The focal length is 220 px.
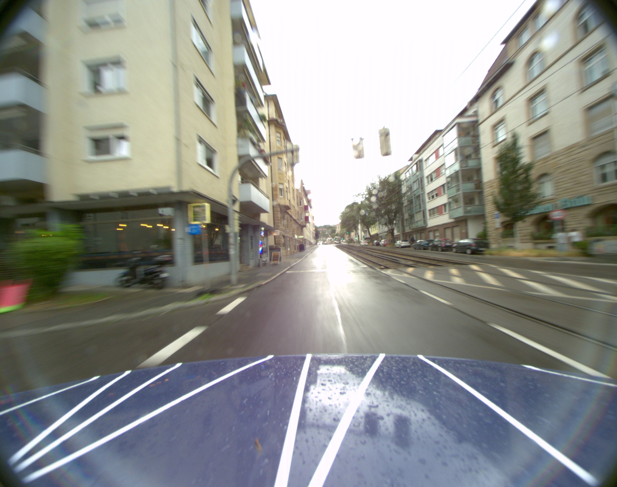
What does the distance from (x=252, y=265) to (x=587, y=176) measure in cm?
2345

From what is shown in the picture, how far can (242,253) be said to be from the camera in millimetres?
15433

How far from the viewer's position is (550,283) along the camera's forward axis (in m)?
7.40

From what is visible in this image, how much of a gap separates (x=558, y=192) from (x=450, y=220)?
14.4 meters

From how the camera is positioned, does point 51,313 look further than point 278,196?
No

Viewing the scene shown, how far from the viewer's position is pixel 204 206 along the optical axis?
29.2 feet

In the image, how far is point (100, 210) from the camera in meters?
8.59

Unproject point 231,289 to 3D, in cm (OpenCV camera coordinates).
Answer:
(-308, 173, 860)

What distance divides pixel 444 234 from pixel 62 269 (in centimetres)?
3769

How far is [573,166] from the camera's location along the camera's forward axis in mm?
15122

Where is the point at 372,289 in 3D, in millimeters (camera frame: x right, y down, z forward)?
(2395, 1654, 8245)

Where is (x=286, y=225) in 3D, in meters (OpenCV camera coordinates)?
(-3.22, -2.88, 30.50)

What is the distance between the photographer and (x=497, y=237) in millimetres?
22330

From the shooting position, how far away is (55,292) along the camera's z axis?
19.1 ft

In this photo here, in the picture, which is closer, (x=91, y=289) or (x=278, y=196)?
(x=91, y=289)

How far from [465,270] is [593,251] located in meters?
7.34

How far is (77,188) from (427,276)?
15396mm

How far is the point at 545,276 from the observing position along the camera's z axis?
28.4ft

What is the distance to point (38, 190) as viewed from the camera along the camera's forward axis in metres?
8.35

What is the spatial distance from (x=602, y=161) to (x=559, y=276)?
38.6 ft

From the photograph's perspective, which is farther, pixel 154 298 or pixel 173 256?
pixel 173 256

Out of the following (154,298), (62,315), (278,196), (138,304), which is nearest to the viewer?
(62,315)

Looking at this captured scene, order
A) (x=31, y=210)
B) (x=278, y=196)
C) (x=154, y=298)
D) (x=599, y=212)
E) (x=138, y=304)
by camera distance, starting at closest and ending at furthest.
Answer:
(x=138, y=304) → (x=154, y=298) → (x=31, y=210) → (x=599, y=212) → (x=278, y=196)
